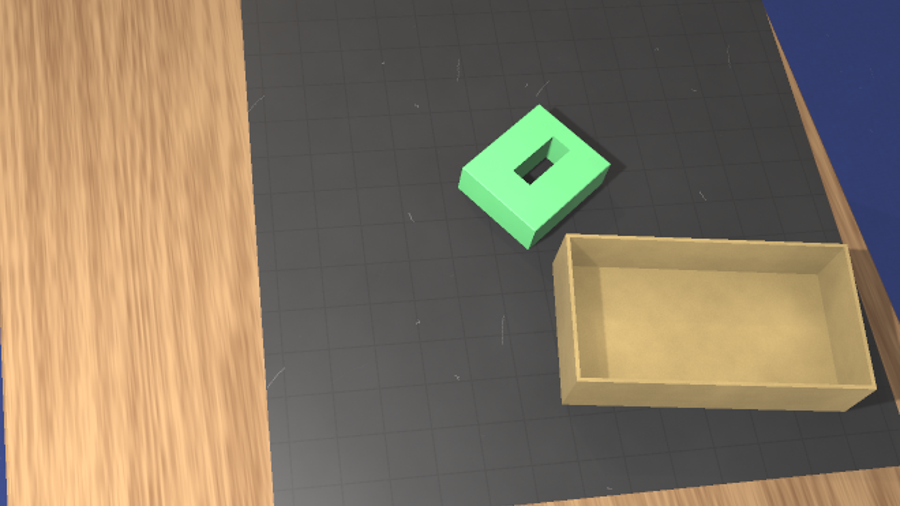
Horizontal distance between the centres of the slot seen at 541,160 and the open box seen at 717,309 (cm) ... 14 centimetres
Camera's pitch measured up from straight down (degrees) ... 29 degrees
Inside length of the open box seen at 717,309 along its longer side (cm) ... 17 centimetres
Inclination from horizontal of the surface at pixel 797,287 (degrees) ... 0 degrees
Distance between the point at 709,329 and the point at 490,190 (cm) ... 16 centimetres
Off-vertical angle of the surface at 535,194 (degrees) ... 90 degrees
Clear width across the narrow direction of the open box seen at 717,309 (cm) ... 9 centimetres
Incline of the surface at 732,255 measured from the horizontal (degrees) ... 90 degrees
